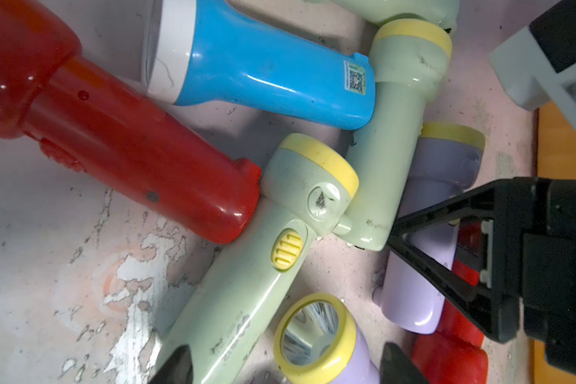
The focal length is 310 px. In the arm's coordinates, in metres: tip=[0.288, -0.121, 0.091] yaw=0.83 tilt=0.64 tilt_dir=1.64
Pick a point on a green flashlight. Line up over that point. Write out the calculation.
Green flashlight: pixel (255, 292)
Spot straight below the gripper: (237, 293)
Offset right in the image ≈ 0.008 m
Offset up in the image ≈ 0.000 m
Image right, in the arm's axes = (cos(yaw), sin(yaw)) = (cos(0.83), sin(0.83)) = (0.675, 0.738)
Image up, in the arm's axes = (-sin(yaw), cos(yaw)) = (-0.738, 0.675)
Move = offset right × image right + offset up × image up = 0.008 × (0.675, 0.738) + 0.000 × (-0.738, 0.675) = (0.005, 0.006) m
Goal = tip + move = (0.288, -0.121) + (0.005, 0.006) = (0.293, -0.115) m
Length of the move = √(0.005² + 0.006²) = 0.008 m
Lined up to begin with (within 0.02 m)? 0.008 < 0.02, so yes
